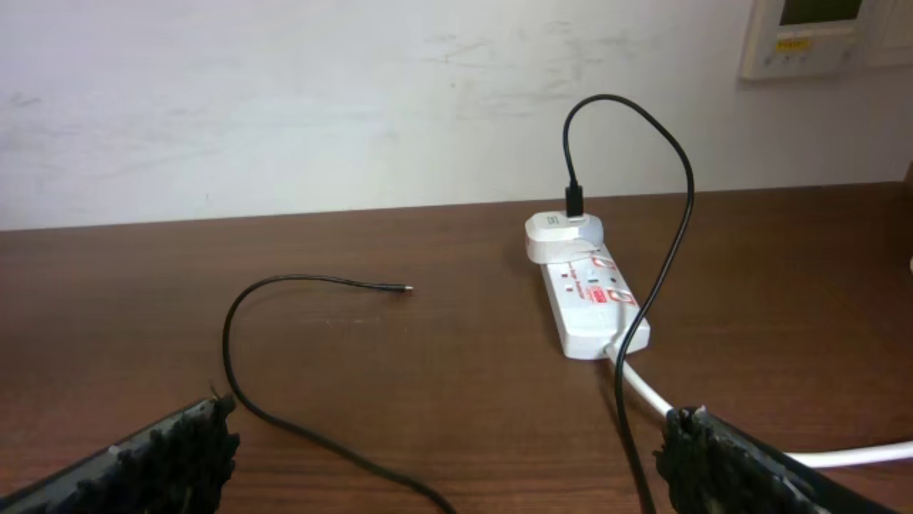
For alignment with the white adapter located at x=591, y=297, the direction of travel is right.
Measured along the approach axis, the fingertips are short of the white adapter located at x=591, y=297 by 25.7 centimeters.
